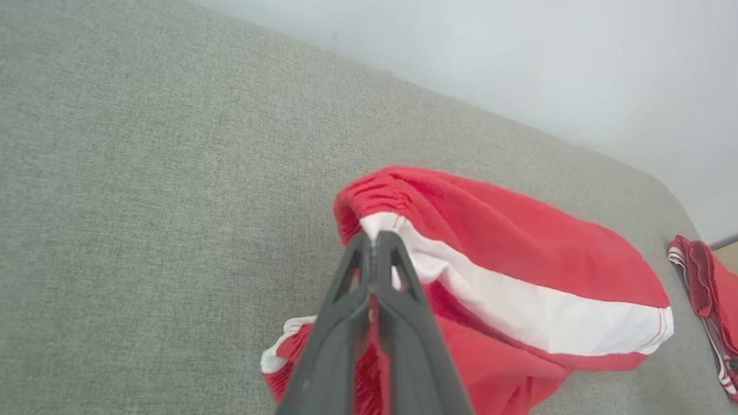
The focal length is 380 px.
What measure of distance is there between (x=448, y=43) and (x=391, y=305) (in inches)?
20.26

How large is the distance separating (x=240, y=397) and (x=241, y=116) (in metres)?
0.175

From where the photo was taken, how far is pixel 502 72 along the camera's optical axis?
0.565 metres

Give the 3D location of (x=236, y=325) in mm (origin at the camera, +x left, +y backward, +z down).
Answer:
(65, -182, 58)

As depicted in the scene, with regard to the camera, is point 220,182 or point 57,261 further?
point 220,182

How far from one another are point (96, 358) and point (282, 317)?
0.083 meters

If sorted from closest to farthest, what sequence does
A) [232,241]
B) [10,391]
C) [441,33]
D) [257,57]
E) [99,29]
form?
[10,391] → [232,241] → [99,29] → [257,57] → [441,33]

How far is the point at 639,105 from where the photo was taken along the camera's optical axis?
25.32 inches

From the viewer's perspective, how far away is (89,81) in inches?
8.61

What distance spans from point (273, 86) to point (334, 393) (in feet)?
0.879

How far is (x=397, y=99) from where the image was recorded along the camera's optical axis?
36.9 cm

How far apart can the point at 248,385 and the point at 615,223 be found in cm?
43.9

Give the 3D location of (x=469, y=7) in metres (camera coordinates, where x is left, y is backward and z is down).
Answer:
(-0.126, -0.486, -0.252)

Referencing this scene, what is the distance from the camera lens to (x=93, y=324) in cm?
15.6

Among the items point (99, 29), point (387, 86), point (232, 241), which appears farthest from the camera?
point (387, 86)

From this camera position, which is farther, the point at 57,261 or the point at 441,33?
the point at 441,33

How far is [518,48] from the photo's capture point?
21.17 inches

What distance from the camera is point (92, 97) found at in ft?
0.699

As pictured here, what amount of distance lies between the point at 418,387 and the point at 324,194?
195 millimetres

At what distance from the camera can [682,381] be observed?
337mm

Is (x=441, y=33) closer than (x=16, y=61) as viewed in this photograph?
No

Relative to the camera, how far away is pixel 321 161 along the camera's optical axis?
26.6cm

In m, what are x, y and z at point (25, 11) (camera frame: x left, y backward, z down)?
(0.212, -0.228, -0.122)
